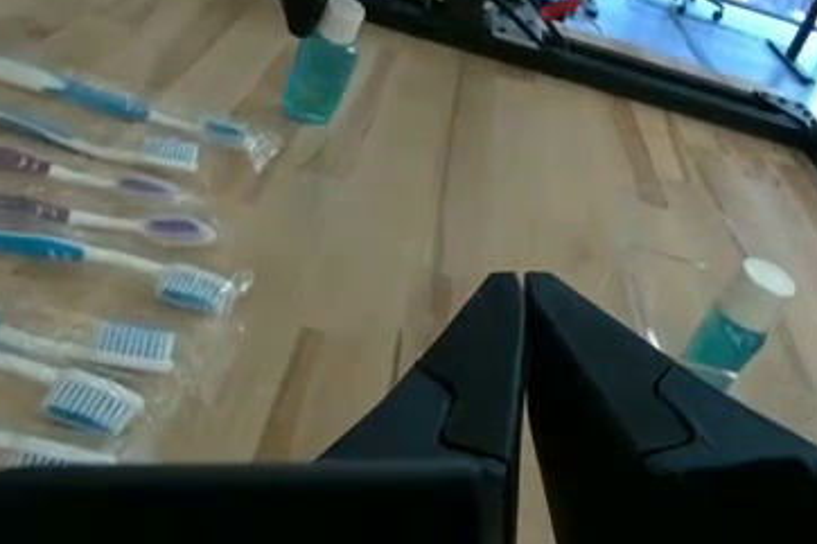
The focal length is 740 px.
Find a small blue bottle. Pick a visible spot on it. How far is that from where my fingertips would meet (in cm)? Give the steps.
Where the fingertips would meet: at (536, 311), depth ≈ 10.9 cm
Small blue bottle: at (326, 57), depth ≈ 44.3 cm
Ahead = object depth - fingertip depth = 44.3 - 10.9 = 33.4 cm
Right of the fingertips ≈ -9.4 cm
Down from the fingertips ≈ -9.6 cm
Straight-line distance = √(ahead² + right² + down²) = √(33.4² + (-9.4)² + (-9.6)²) = 36.0 cm
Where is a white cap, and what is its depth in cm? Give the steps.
Position in the image: (757, 294)
Edges: (739, 324), (775, 267)
Span in pixels = √((775 - 739)² + (324 - 267)²) = 67 px
Actual span ≈ 2.6 cm
Depth = focal length × actual span / span in pixels = 740 × 2.6 / 67 = 28.7 cm
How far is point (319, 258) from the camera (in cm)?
37.3
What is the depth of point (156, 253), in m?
0.33
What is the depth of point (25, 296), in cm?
29.3
